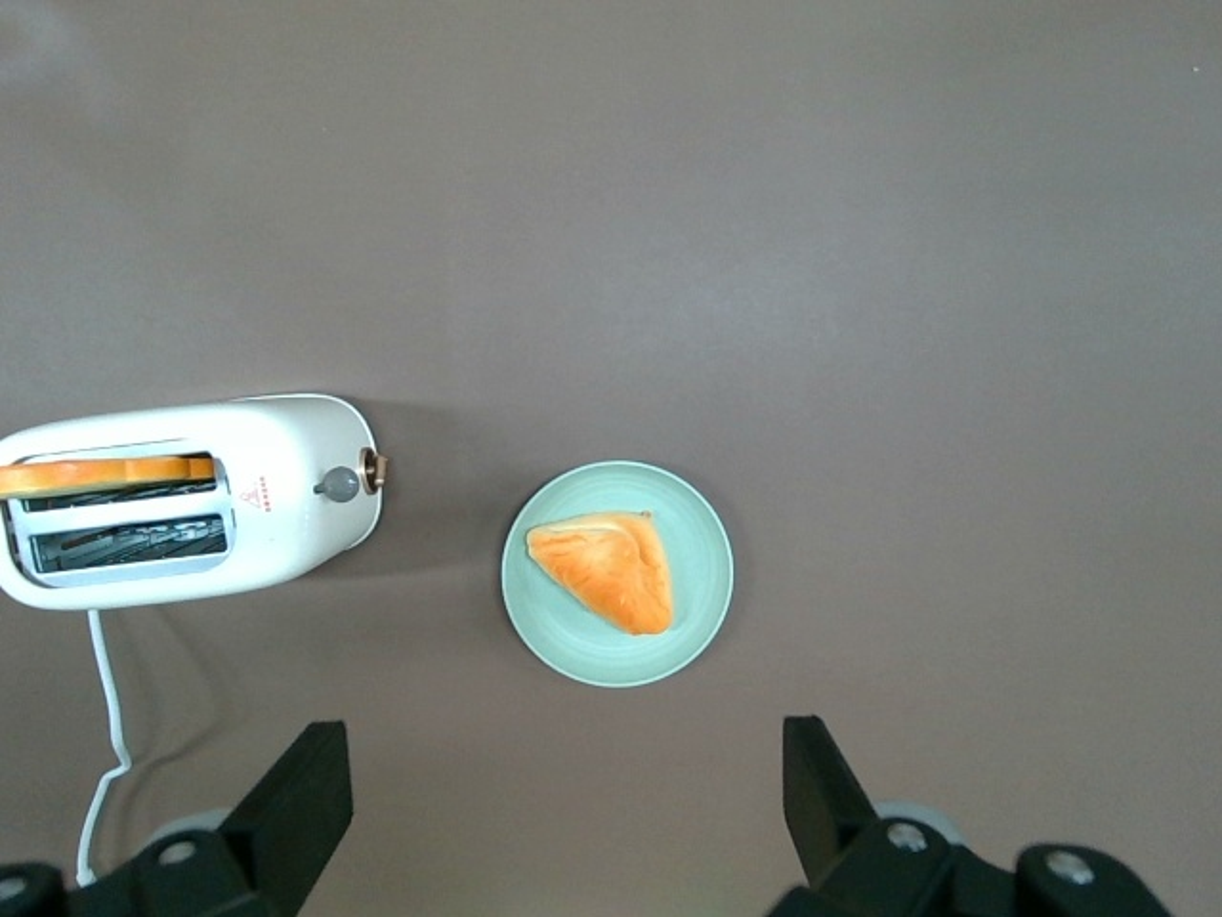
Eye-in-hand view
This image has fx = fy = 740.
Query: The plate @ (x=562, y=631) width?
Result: It's about 20.0 centimeters across.
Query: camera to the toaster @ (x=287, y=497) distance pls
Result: Roughly 48.4 centimeters.
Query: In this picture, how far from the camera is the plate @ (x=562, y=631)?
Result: Depth: 65.3 centimeters.
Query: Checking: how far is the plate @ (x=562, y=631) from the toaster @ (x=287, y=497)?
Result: Roughly 27.1 centimeters in a straight line.
